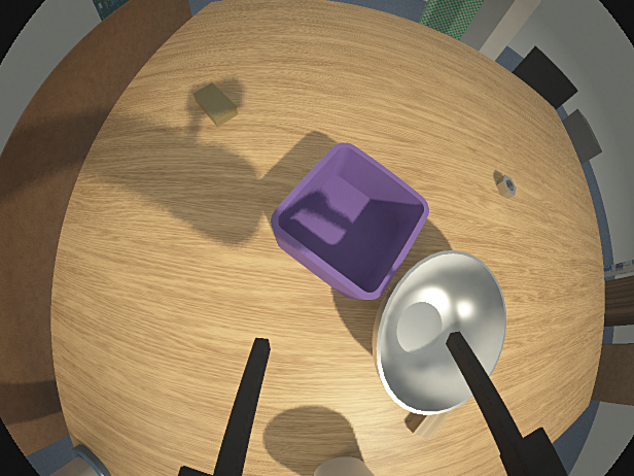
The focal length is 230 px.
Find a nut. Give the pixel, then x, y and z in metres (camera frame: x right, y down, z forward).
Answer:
(503, 188), at (0.289, -0.079, 0.265)

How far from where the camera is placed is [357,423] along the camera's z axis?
18.5 centimetres

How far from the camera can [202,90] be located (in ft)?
0.806

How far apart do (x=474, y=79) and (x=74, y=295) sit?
0.863 metres

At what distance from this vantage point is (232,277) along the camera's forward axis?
212 mm

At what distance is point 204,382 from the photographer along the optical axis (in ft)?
0.596

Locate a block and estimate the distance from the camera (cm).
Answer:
(427, 423), 17.3 cm

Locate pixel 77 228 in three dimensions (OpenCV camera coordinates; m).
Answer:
(-0.345, -0.016, 0.199)

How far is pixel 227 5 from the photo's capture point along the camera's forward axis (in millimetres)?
362

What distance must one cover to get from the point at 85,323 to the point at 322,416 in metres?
0.316

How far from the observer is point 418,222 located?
18.3 centimetres

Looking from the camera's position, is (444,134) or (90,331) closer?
(90,331)

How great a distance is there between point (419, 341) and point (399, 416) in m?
0.094

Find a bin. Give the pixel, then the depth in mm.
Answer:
(350, 222), 234 mm

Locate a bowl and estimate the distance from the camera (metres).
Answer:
(427,327), 0.214 metres

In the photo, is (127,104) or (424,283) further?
(127,104)

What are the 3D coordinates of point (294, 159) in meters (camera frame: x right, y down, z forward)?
(-0.025, -0.090, 0.249)

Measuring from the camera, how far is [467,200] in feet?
0.864

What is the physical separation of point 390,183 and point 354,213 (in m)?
0.053

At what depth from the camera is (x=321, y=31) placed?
33.4cm
